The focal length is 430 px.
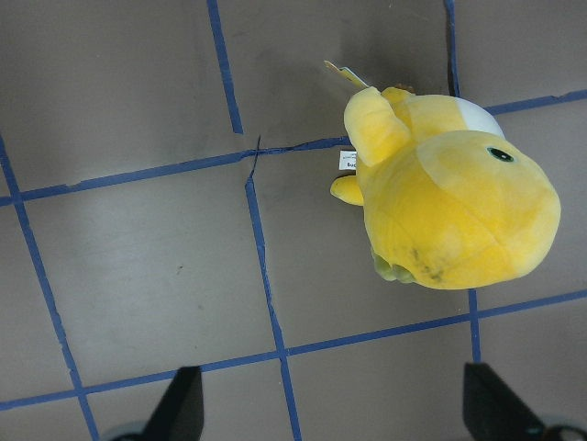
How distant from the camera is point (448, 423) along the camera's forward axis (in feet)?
1.77

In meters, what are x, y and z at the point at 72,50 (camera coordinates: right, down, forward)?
(-0.220, -0.170, 0.421)

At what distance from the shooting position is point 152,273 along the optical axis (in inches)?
18.69

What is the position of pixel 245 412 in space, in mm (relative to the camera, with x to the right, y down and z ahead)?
(-60, 233, 519)

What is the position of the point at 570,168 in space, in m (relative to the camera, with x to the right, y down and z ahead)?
(0.311, -0.060, 0.479)

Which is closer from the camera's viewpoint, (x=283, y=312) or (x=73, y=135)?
(x=73, y=135)

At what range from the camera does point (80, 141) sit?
44.0 cm

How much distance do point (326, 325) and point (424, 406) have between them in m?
0.17

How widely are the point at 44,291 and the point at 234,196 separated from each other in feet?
0.78

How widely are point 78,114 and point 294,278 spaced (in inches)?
11.28

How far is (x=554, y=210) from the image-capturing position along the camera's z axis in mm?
258

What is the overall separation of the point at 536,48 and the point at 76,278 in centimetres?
55.5

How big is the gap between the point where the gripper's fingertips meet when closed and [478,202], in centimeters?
15.2

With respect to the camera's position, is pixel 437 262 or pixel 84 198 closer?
pixel 437 262

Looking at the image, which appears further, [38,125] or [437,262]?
[38,125]

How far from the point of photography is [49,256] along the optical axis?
0.46m

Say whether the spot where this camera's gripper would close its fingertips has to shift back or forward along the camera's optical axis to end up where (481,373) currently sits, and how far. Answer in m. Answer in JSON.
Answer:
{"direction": "back", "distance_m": 0.025}

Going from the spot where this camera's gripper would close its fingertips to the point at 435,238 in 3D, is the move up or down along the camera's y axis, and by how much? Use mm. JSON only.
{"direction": "up", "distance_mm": 48}

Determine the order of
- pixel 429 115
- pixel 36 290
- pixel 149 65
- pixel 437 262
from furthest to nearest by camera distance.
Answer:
pixel 36 290
pixel 149 65
pixel 429 115
pixel 437 262

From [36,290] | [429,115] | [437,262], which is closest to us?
[437,262]

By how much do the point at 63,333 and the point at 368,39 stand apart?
1.522ft

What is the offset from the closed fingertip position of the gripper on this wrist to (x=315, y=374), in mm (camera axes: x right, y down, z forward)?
(12, 126, 353)

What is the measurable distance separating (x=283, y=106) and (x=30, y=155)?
267 mm

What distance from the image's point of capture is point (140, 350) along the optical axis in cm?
49.3

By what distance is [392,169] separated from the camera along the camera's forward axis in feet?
0.97

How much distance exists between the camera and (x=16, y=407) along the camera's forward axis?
49.8 cm

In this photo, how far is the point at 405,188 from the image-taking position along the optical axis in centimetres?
27.5
